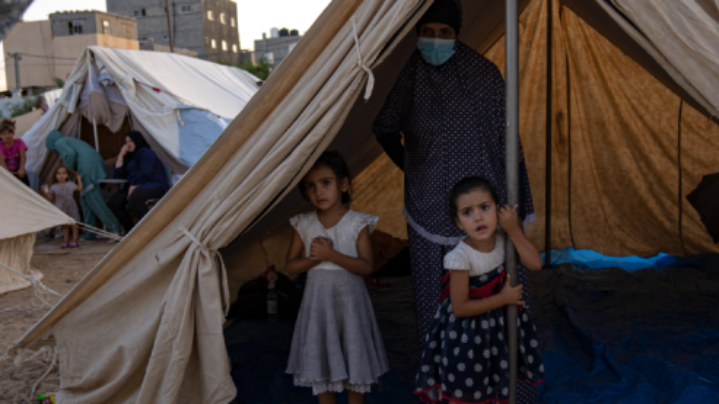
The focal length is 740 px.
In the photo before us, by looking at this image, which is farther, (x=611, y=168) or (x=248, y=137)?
(x=611, y=168)

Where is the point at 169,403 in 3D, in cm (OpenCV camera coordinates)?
(-68, 73, 274)

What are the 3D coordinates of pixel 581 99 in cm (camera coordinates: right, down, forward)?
(181, -83, 593)

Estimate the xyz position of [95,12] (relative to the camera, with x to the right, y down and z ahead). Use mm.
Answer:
(-15821, -11431, 46615)

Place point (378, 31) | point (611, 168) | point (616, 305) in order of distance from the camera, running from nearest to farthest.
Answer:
point (378, 31) → point (616, 305) → point (611, 168)

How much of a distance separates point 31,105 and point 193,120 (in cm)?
2168

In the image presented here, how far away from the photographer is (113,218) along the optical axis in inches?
384

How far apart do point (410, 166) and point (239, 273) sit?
5.88 feet

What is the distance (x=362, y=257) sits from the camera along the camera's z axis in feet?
9.73

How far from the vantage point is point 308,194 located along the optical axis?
119 inches

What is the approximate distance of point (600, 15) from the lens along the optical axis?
151 inches

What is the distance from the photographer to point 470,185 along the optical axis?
2630 mm

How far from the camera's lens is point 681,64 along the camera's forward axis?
252 cm

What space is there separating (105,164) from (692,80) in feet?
33.8

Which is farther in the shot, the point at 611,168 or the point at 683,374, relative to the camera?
the point at 611,168

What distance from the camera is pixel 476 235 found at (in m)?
2.62

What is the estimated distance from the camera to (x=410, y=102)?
3.06 metres

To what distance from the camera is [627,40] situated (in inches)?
152

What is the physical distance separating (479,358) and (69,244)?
321 inches

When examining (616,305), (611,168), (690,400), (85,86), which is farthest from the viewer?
(85,86)

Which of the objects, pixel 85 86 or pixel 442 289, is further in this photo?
pixel 85 86

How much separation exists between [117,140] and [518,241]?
33.7 ft

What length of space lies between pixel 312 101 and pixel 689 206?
440 centimetres
